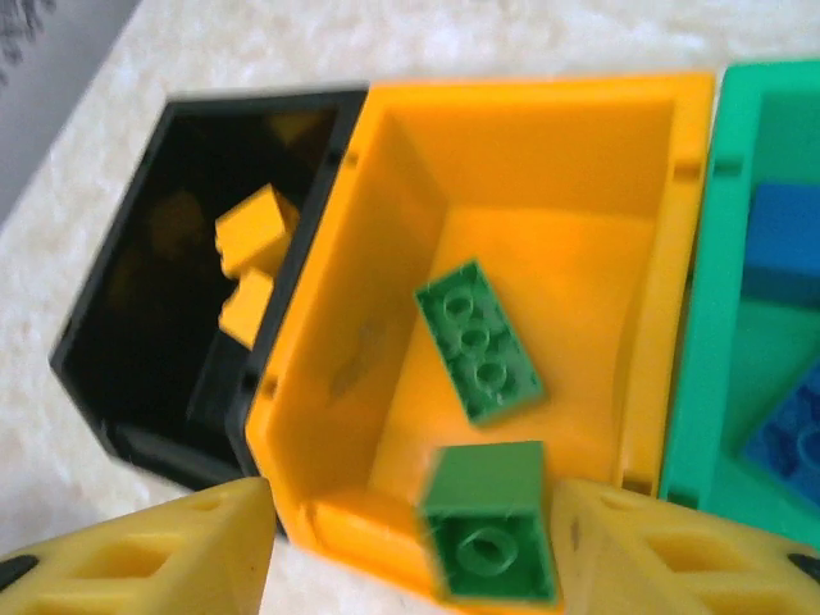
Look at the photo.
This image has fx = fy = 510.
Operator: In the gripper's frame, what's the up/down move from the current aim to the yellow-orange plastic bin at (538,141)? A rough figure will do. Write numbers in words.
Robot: Up: five centimetres.
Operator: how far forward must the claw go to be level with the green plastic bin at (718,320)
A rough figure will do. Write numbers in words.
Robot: Four centimetres.
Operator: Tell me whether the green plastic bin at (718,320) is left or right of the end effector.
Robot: Right.
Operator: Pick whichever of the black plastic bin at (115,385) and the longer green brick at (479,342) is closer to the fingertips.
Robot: The longer green brick.
